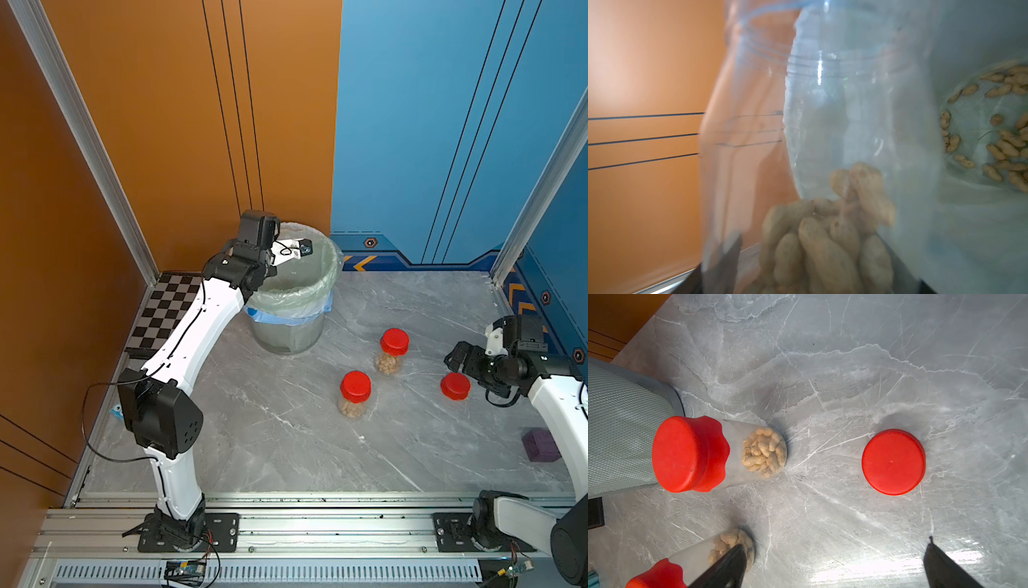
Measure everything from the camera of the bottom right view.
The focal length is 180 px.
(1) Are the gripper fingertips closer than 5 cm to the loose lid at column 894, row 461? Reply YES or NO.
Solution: NO
